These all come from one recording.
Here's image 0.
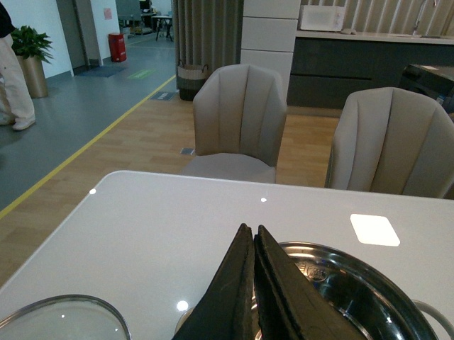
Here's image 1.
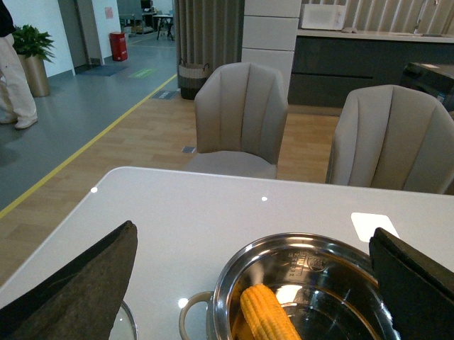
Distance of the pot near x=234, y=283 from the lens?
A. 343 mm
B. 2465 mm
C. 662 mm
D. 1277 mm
A.
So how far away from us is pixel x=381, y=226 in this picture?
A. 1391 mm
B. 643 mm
B.
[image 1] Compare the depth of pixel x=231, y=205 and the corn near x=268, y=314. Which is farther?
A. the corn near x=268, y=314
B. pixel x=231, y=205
B.
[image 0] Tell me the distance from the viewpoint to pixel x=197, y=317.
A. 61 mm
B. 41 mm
A.
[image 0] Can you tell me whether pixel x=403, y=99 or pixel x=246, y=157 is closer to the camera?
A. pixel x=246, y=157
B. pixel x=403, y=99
B.
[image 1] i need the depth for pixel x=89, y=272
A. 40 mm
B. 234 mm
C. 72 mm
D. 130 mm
C.
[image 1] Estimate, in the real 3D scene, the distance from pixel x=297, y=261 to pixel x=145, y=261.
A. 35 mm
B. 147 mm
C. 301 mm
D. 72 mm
C.
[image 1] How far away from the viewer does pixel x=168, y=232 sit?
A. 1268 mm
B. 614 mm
B.
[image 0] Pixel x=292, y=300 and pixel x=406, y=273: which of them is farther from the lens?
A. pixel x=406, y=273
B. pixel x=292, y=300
A.
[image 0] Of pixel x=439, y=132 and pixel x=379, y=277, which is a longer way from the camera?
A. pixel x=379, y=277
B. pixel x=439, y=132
B.
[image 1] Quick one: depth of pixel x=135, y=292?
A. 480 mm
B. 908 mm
A.
